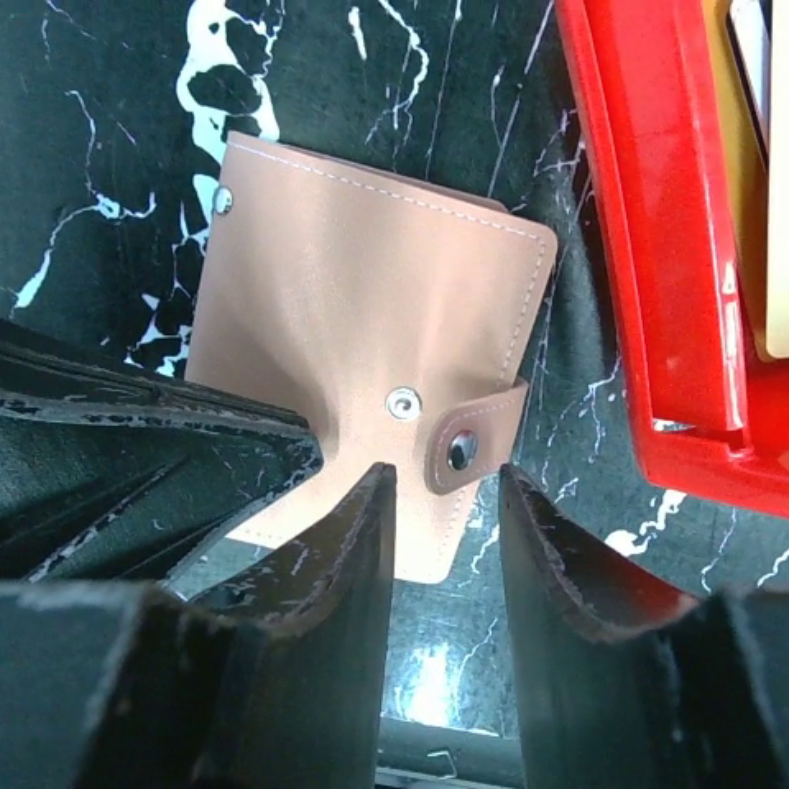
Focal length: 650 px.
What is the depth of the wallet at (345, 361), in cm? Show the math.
True span ≈ 8.5 cm
Edge pixels: (194, 326), (523, 404)
Span in the image = √((523 − 194)² + (404 − 326)²) = 338 px
Distance = focal length × true span / span in the image = 650 × 8.5 / 338 = 16.3 cm
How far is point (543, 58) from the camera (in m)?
0.153
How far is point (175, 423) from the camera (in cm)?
12.9
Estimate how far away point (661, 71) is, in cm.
11.7
